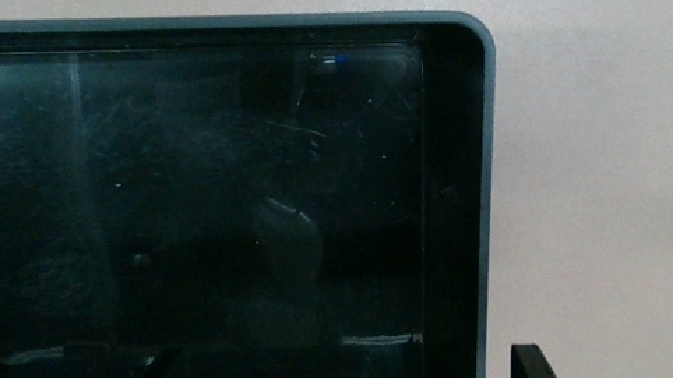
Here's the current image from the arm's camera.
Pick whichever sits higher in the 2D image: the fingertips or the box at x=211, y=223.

the box at x=211, y=223

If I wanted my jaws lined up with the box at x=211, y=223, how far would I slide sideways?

8.1 cm to the left

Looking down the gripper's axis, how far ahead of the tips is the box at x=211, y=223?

12.6 cm

